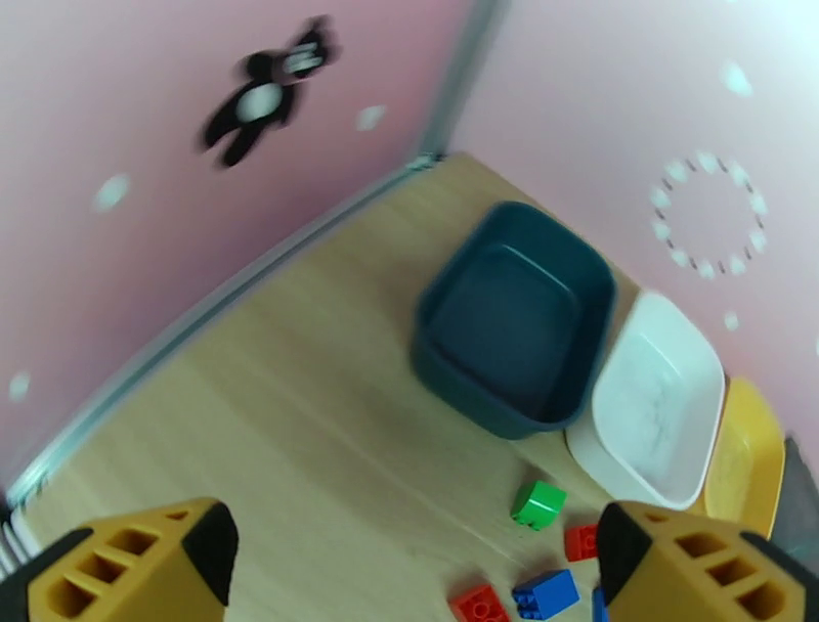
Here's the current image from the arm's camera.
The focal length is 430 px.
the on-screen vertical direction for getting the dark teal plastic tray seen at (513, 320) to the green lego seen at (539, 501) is down
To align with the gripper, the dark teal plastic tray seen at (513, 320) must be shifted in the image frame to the left.
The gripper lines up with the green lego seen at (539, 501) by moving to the right.
